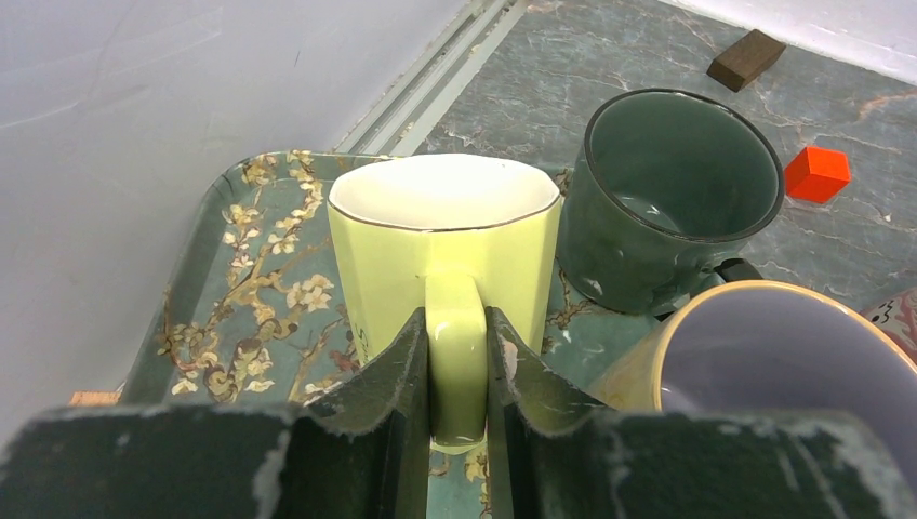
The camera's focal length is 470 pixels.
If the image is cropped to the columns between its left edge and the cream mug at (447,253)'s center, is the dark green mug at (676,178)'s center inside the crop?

no

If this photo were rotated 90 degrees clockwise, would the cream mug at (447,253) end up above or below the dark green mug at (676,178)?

above

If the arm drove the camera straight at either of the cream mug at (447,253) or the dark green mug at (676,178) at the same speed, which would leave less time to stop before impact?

the cream mug

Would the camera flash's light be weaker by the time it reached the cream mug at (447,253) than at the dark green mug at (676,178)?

no

